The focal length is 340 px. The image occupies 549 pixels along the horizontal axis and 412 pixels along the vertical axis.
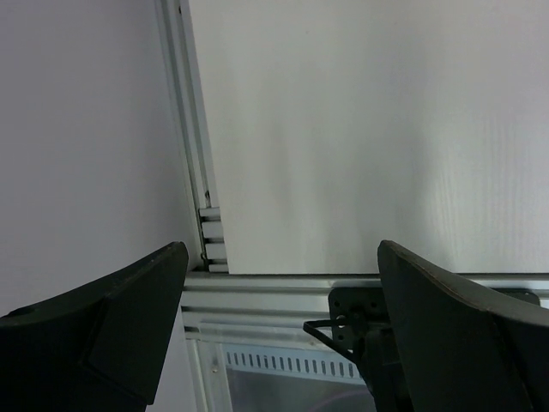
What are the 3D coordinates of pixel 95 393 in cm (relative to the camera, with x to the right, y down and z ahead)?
(-4.5, 4.6, 8.1)

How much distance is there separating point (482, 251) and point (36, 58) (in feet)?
1.484

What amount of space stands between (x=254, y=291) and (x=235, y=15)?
1.062 feet

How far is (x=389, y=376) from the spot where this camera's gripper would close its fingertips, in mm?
149

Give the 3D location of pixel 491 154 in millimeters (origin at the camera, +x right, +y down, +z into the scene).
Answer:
(196, -48, 306)

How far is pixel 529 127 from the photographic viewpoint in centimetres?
29.2

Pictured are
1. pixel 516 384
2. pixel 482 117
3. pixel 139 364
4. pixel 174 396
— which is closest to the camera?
pixel 516 384

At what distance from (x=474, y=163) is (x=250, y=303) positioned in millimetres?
296

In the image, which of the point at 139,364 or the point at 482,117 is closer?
the point at 139,364

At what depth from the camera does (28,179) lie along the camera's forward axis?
287 mm

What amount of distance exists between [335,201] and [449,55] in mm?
174

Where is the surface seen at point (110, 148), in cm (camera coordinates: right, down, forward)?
(-18.6, -6.3, 36.7)

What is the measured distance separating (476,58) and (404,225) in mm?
166

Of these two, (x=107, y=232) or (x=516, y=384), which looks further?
(x=107, y=232)

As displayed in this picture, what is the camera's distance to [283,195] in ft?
1.261

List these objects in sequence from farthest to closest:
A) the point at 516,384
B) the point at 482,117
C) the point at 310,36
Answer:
the point at 310,36 → the point at 482,117 → the point at 516,384

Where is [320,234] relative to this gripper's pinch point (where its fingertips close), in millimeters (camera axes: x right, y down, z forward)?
(46, 13, 228)

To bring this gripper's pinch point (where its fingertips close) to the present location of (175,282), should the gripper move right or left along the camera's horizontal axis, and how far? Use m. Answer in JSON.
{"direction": "left", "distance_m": 0.043}

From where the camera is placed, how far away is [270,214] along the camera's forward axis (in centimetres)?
39.4

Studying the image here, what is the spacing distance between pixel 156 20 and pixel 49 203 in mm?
274

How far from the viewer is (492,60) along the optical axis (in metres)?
0.293

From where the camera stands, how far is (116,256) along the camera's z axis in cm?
36.8

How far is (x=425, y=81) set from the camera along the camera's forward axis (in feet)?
1.032

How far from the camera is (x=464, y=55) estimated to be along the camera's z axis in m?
0.300

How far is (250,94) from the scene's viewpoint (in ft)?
1.237

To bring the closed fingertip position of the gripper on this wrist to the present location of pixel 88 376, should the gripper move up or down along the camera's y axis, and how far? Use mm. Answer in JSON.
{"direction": "down", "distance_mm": 21}

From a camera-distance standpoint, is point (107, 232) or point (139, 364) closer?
point (139, 364)
